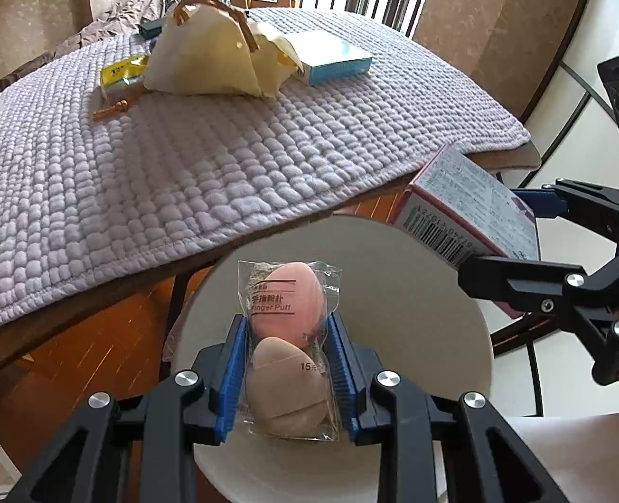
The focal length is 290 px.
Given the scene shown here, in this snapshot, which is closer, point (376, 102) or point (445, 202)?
point (445, 202)

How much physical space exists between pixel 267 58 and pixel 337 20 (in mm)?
353

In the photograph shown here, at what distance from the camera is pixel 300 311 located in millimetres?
113

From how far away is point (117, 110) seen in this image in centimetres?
17.7

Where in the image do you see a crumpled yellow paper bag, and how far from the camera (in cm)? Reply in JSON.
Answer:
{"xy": [212, 55], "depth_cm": 15.4}

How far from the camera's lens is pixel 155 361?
0.764 metres

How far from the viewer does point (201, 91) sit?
189 millimetres

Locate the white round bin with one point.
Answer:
(429,325)

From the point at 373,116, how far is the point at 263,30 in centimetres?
11.0

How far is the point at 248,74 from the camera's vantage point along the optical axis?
0.166 m

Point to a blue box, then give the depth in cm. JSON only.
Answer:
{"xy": [335, 60], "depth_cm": 22.5}

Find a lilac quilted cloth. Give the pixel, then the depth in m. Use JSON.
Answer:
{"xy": [192, 149], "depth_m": 0.165}

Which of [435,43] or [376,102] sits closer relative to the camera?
[376,102]

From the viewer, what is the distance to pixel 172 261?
0.425 feet

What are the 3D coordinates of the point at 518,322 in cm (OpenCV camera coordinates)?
(60.9, 20.0, 67.0)

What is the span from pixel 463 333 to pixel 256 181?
234 millimetres

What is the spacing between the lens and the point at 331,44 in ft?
0.801

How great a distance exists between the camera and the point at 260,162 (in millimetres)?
169

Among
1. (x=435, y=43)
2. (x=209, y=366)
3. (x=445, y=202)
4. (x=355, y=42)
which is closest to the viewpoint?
(x=209, y=366)

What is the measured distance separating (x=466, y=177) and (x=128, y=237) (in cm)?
17.7

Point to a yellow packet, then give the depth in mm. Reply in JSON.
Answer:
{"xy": [121, 74], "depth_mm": 176}

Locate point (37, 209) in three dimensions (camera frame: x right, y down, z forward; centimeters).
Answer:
(-17.2, -2.8, 12.4)
